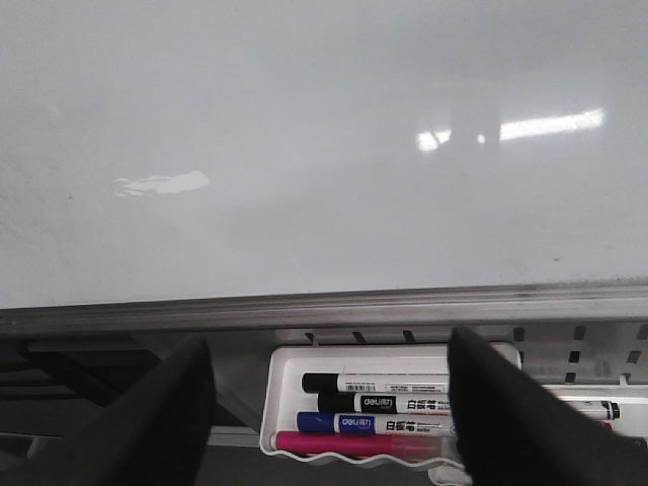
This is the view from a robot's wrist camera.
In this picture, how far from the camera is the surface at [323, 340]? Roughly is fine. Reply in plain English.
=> The z-distance from the camera to the surface at [323, 340] is 17 in.
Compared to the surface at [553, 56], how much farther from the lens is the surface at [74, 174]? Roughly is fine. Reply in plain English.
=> Along the optical axis, the surface at [74, 174] is offset behind the surface at [553, 56] by 3 in.
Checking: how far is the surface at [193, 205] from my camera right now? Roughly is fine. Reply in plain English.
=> The z-distance from the camera to the surface at [193, 205] is 11 in.
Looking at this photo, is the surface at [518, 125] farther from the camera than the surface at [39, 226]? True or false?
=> false
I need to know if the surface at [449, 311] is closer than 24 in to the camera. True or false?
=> true
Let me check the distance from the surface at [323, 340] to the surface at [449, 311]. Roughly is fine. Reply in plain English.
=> A string stretched from the surface at [323, 340] to the surface at [449, 311] would measure 7 in.
